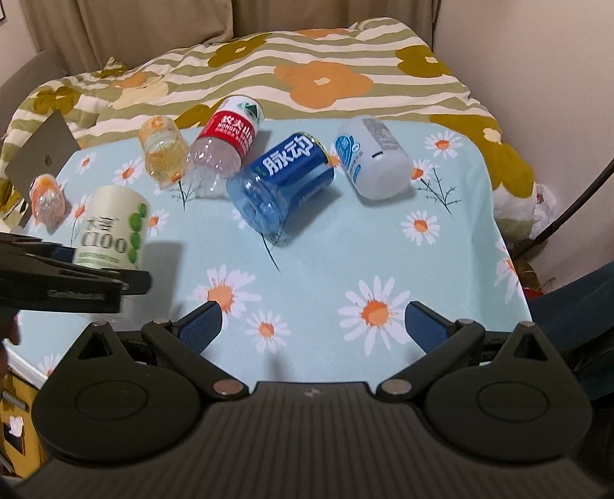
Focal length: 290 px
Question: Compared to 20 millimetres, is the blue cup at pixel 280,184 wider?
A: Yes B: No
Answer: A: Yes

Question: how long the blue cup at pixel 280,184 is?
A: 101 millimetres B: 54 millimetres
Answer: A: 101 millimetres

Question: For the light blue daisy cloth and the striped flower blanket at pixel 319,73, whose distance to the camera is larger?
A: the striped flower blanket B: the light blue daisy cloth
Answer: A: the striped flower blanket

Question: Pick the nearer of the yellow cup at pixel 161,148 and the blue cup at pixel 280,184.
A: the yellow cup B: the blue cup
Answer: B: the blue cup

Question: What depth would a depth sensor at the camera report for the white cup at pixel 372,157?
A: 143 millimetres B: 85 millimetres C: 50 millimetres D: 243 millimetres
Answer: D: 243 millimetres

